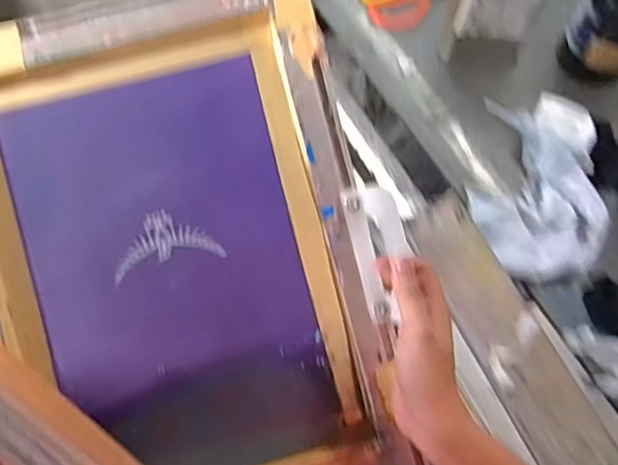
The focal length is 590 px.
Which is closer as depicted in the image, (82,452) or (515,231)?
(82,452)

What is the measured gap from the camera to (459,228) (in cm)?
69.7

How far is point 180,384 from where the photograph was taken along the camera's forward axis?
0.560 meters

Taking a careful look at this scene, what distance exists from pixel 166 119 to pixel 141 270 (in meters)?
0.141

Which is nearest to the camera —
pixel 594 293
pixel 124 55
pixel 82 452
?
pixel 82 452

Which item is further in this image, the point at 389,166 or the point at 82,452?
the point at 389,166

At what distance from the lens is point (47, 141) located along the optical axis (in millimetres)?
525

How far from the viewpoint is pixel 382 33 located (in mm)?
867

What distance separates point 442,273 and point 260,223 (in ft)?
0.790

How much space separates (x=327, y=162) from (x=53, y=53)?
264mm

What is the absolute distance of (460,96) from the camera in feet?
2.686

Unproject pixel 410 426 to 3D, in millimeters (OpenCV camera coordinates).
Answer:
(78, 148, 471)

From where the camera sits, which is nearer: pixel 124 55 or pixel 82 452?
pixel 82 452

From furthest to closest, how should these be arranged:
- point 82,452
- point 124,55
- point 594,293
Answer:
point 594,293, point 124,55, point 82,452

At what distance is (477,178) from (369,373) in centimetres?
35.0

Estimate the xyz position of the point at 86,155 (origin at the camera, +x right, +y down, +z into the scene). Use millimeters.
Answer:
(-204, -71, 532)

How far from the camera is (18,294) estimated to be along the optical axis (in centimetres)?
53.7

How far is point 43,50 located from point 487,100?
0.583 meters

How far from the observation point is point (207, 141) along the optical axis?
0.542 metres

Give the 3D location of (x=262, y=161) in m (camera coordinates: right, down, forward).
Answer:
(-0.044, -0.067, 0.542)

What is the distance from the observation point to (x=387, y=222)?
497 millimetres

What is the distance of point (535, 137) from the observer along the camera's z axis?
760 millimetres

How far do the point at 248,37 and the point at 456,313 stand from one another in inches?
14.39
